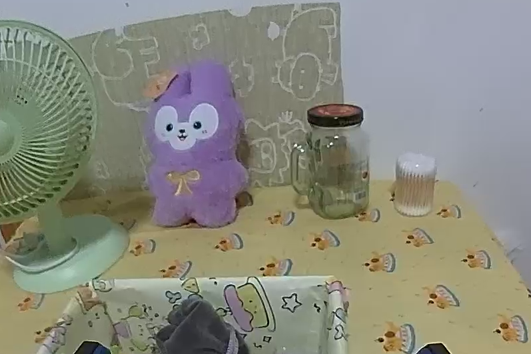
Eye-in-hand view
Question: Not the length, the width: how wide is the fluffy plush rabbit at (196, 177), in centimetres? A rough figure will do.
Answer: Around 12 centimetres

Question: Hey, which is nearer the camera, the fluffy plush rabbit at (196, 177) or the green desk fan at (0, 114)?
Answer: The green desk fan

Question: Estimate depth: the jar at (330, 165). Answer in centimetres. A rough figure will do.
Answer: Around 51 centimetres

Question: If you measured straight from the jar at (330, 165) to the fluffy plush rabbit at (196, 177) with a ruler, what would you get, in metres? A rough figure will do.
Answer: Around 0.17 metres

